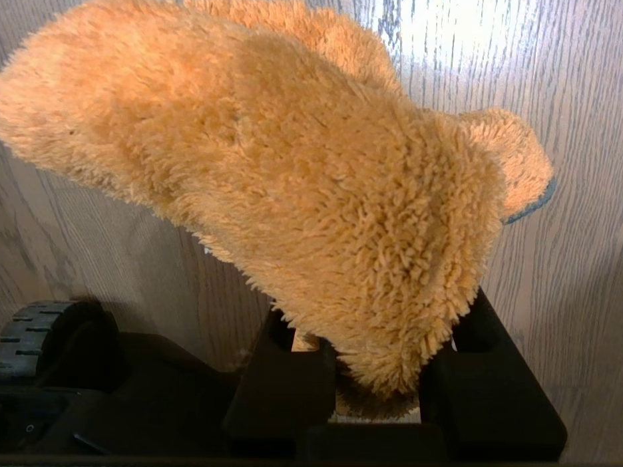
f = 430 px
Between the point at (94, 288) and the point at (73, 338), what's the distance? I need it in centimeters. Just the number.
8.1
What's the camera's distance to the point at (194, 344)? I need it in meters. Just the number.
0.568
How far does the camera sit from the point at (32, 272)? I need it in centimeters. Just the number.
54.7
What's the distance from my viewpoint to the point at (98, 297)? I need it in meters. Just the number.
0.553
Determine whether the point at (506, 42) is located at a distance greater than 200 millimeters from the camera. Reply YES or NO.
YES
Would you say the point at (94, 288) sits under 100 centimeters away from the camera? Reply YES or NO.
YES
